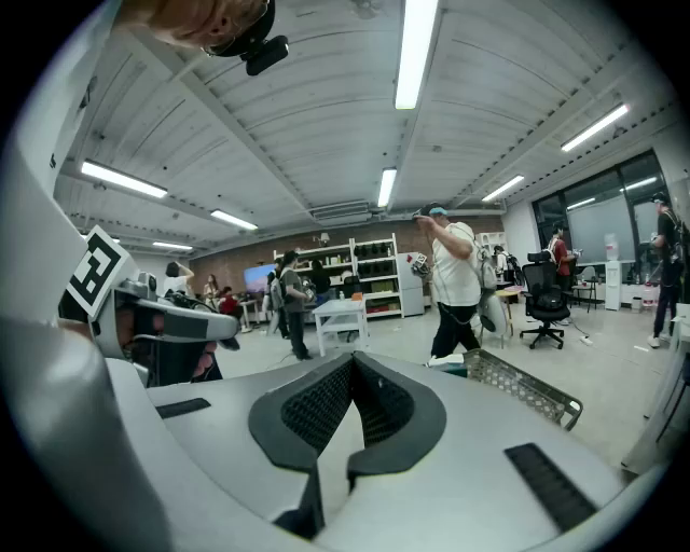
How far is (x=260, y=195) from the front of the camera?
278.4 centimetres

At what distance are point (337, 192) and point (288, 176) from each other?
113.4 centimetres

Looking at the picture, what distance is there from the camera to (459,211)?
3850 mm

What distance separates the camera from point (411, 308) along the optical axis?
12.265 feet

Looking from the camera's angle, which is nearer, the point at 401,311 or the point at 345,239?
the point at 401,311

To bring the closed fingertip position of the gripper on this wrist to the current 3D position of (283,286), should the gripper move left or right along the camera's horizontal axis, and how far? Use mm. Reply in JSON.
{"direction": "left", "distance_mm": 896}

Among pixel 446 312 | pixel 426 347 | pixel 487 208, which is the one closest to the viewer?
pixel 446 312

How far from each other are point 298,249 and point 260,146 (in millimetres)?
2622

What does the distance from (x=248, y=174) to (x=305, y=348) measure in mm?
2847

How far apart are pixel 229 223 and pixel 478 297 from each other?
4.831 meters

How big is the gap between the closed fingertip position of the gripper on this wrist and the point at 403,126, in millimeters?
2492

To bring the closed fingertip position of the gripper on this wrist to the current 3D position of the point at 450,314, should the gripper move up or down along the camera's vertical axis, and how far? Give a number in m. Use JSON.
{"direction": "down", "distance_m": 0.236}

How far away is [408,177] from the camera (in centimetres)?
282.7

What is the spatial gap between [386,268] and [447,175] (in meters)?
2.445

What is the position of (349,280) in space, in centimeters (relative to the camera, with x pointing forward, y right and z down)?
(336.0, -3.4, 16.2)

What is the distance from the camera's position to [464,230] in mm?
953

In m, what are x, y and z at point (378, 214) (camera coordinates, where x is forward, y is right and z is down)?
(3.954, 0.693, -1.493)

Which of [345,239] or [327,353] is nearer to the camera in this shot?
[327,353]

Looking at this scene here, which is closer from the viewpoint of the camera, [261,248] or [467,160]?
[467,160]

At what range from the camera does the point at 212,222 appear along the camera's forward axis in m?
3.182

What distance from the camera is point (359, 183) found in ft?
9.784

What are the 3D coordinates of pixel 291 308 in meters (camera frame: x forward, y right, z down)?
(2.080, -0.801, 0.480)

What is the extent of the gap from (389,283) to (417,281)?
674 millimetres

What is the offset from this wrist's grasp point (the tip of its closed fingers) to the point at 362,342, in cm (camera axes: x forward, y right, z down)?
(171.2, 13.9, 75.8)

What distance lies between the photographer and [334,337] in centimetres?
268.5

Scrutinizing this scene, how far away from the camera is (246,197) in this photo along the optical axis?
2731mm

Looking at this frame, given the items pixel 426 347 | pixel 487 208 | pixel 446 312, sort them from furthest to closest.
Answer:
1. pixel 487 208
2. pixel 426 347
3. pixel 446 312
